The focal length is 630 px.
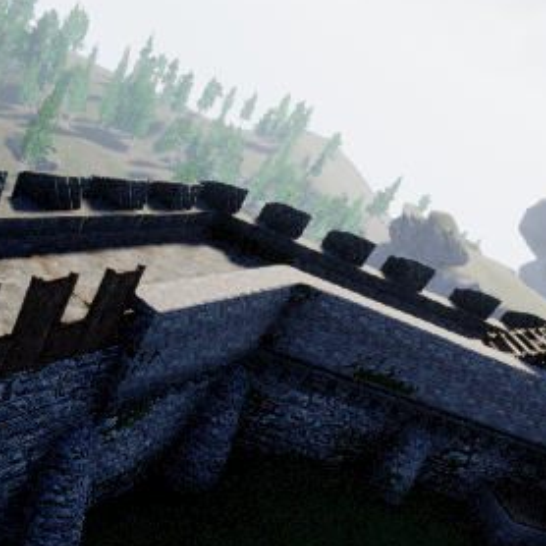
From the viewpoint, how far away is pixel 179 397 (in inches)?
779

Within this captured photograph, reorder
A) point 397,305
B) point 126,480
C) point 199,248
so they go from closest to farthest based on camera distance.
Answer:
point 126,480 → point 199,248 → point 397,305

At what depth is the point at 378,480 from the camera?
84.1 ft

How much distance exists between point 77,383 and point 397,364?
13361 millimetres

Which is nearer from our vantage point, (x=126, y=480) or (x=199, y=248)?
(x=126, y=480)

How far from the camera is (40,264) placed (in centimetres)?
1506

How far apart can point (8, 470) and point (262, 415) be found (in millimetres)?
12159

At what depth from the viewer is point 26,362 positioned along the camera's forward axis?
11266 millimetres

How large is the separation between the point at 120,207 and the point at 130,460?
319 inches

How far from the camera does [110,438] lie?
56.2 ft

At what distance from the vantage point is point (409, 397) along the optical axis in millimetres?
24511

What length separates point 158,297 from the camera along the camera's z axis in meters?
14.4

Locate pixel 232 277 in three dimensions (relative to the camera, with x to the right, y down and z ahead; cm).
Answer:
(-121, 20, 1813)

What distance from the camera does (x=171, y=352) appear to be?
51.7 feet

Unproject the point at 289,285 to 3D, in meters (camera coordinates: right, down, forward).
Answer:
(0.39, 0.50, 20.29)

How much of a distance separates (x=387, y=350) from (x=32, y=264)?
1321cm

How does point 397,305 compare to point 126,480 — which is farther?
point 397,305

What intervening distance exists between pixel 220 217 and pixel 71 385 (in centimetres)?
1146

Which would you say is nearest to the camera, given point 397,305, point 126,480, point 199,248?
point 126,480

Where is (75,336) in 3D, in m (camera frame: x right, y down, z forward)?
(-4.00, 1.26, 12.29)

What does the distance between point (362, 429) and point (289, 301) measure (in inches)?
288

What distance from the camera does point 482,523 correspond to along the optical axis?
27557 mm
